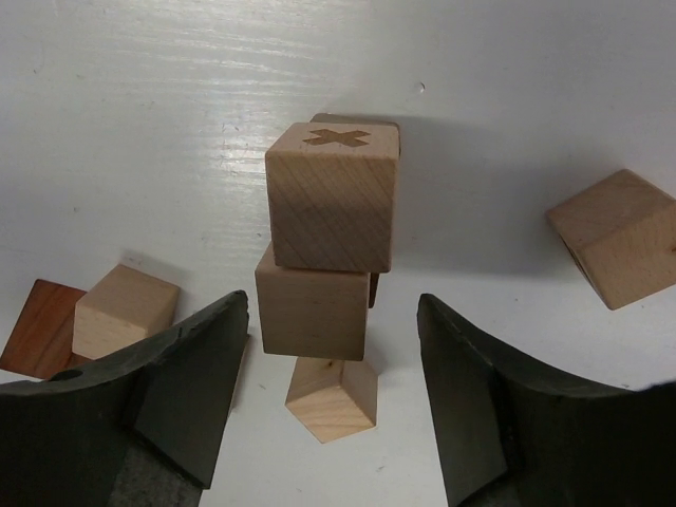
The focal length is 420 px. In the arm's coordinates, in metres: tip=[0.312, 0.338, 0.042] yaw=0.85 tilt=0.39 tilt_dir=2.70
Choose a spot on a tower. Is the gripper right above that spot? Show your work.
Tower: pixel (330, 254)
Spot straight below the gripper: (331, 302)
Offset right in the picture: about 0.005 m
Offset up in the picture: about 0.038 m
Picture right, in the arm's axes = (cos(yaw), sin(yaw)) = (cos(0.85), sin(0.85)) = (0.660, 0.751)
Picture up, in the arm's axes = (-sin(yaw), cos(yaw)) = (-0.751, 0.660)
Move = offset right * picture right + offset up * picture up = 0.005 * (0.660, 0.751) + 0.038 * (-0.751, 0.660) = (-0.025, 0.029) m
Target = tip + move = (0.312, 0.338) + (-0.025, 0.029) = (0.287, 0.367) m
Length of the move = sqrt((-0.025)^2 + 0.029^2) = 0.038 m
Lined up (within 0.02 m)? 0.038 >= 0.02, so no
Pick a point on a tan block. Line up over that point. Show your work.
Tan block: pixel (313, 312)
Spot straight below the gripper: (331, 302)
Offset right in the picture: about 0.001 m
Offset up in the picture: about 0.021 m (measured in the arm's xy plane; from this camera angle, the point appears below the landing spot)
Picture right, in the arm's axes = (cos(yaw), sin(yaw)) = (cos(0.85), sin(0.85)) = (0.660, 0.751)
Picture up, in the arm's axes = (-sin(yaw), cos(yaw)) = (-0.751, 0.660)
Move = offset right * picture right + offset up * picture up = 0.001 * (0.660, 0.751) + 0.021 * (-0.751, 0.660) = (-0.015, 0.015) m
Target = tip + move = (0.312, 0.338) + (-0.015, 0.015) = (0.297, 0.353) m
Length of the move = sqrt((-0.015)^2 + 0.015^2) = 0.021 m
Lined up before moving (within 0.02 m)? 0.021 >= 0.02, so no
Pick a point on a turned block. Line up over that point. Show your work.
Turned block: pixel (331, 399)
Spot straight below the gripper: (331, 302)
Offset right in the picture: about -0.001 m
Offset up in the picture: about -0.050 m
Picture right, in the arm's axes = (cos(yaw), sin(yaw)) = (cos(0.85), sin(0.85)) = (0.660, 0.751)
Picture up, in the arm's axes = (-sin(yaw), cos(yaw)) = (-0.751, 0.660)
Move = offset right * picture right + offset up * picture up = -0.001 * (0.660, 0.751) + (-0.050) * (-0.751, 0.660) = (0.037, -0.034) m
Target = tip + move = (0.312, 0.338) + (0.037, -0.034) = (0.349, 0.304) m
Length of the move = sqrt(0.037^2 + (-0.034)^2) = 0.050 m
Lined up before moving (within 0.02 m)? 0.050 >= 0.02, so no
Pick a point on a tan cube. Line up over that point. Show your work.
Tan cube: pixel (618, 239)
Spot straight below the gripper: (331, 302)
Offset right in the picture: about 0.088 m
Offset up in the picture: about 0.031 m
Picture right, in the arm's axes = (cos(yaw), sin(yaw)) = (cos(0.85), sin(0.85)) = (0.660, 0.751)
Picture up, in the arm's axes = (-sin(yaw), cos(yaw)) = (-0.751, 0.660)
Move = offset right * picture right + offset up * picture up = 0.088 * (0.660, 0.751) + 0.031 * (-0.751, 0.660) = (0.035, 0.087) m
Target = tip + move = (0.312, 0.338) + (0.035, 0.087) = (0.347, 0.425) m
Length of the move = sqrt(0.035^2 + 0.087^2) = 0.094 m
Lined up before moving (within 0.02 m)? 0.094 >= 0.02, so no
